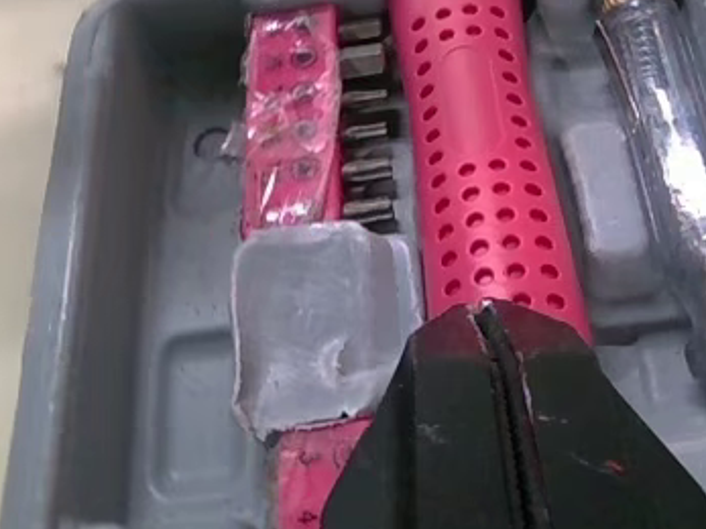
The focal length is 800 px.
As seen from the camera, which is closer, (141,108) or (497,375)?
(497,375)

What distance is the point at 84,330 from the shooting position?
12.5cm

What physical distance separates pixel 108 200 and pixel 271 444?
5.4 centimetres

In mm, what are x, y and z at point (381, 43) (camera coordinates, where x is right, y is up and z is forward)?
(5, 39, 141)

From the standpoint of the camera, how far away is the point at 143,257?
0.137 m

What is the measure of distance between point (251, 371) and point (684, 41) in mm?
82

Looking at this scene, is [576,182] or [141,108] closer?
[576,182]

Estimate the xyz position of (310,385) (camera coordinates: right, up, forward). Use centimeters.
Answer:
(-0.6, -1.6, 10.8)

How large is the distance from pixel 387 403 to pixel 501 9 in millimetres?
79

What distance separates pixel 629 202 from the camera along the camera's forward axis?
11.4 centimetres

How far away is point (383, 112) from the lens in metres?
0.137

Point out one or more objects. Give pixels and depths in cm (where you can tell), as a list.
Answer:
- clear tester screwdriver (694, 222)
- pink perforated handle (481, 161): 11.8 cm

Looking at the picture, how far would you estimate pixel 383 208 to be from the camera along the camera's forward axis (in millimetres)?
126

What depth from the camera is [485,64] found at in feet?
0.414

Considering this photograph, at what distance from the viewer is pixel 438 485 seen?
2.42 inches

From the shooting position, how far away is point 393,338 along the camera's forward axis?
11.3 cm

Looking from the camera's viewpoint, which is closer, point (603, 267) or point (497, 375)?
point (497, 375)

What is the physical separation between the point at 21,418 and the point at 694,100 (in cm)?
10.8
